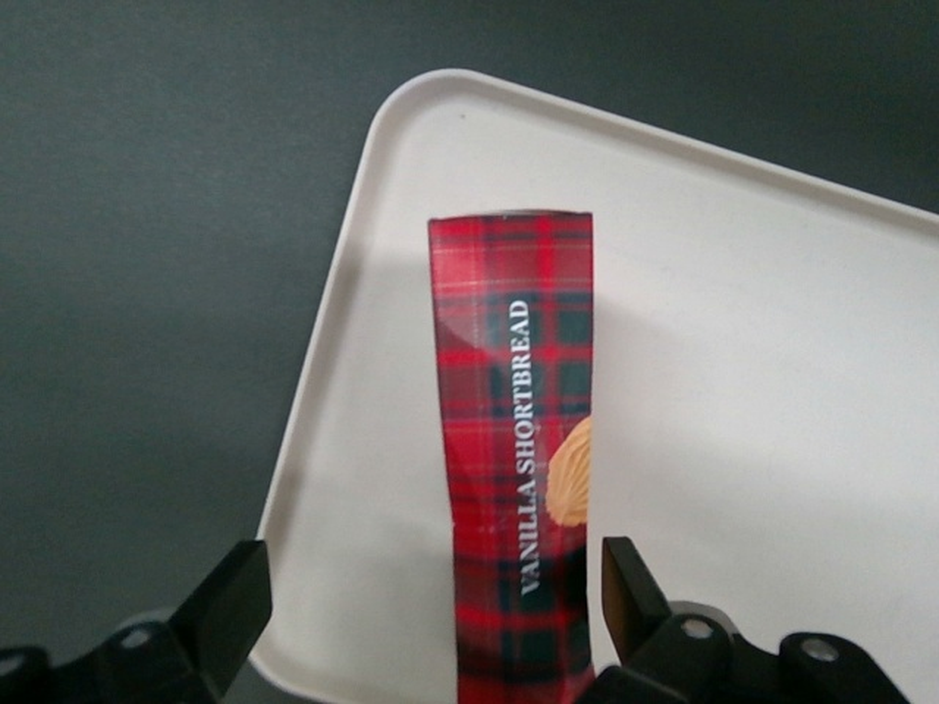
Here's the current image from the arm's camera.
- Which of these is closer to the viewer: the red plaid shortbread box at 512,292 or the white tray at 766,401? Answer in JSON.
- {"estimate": "red plaid shortbread box"}
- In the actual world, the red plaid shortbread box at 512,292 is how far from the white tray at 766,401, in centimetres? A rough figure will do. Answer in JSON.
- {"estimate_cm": 16}
